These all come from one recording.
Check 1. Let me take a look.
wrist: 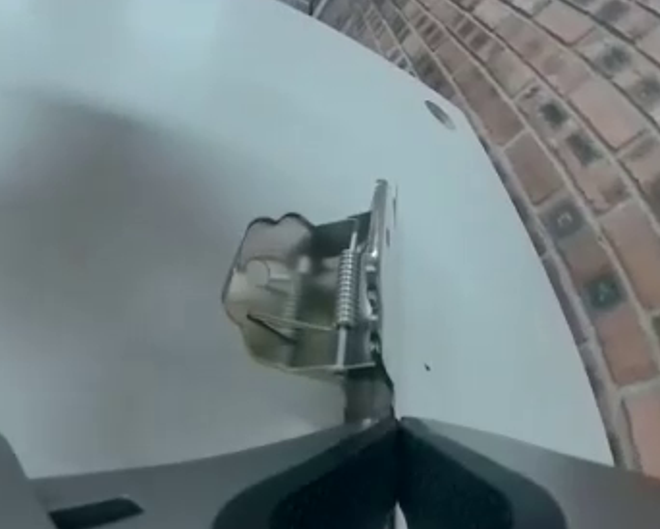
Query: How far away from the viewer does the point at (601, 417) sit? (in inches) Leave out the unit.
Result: 7.3
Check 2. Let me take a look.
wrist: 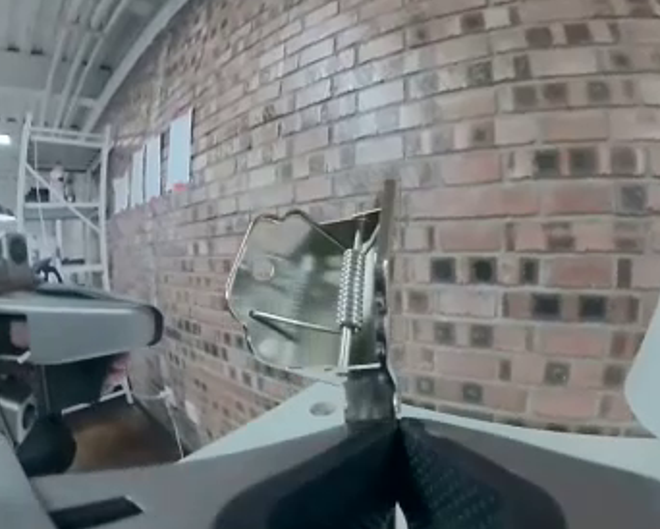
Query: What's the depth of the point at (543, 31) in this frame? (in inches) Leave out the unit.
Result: 12.9
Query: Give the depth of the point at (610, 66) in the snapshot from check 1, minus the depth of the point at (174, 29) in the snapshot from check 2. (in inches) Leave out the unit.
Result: -40.4
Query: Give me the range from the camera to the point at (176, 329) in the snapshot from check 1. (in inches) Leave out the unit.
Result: 3.9
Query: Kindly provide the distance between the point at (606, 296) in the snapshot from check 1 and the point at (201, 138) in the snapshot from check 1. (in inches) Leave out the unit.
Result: 14.5
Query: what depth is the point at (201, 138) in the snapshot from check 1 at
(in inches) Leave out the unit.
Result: 5.7
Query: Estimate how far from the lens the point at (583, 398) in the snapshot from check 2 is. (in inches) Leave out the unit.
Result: 13.4
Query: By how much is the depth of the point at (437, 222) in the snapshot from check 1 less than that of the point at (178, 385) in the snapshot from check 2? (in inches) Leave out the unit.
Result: 44.5
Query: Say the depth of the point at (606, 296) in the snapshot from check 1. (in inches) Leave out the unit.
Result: 8.3
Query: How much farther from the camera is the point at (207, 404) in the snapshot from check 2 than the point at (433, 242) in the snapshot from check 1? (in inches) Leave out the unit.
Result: 38.1
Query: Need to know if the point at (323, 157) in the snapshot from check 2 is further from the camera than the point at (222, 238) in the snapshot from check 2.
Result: no
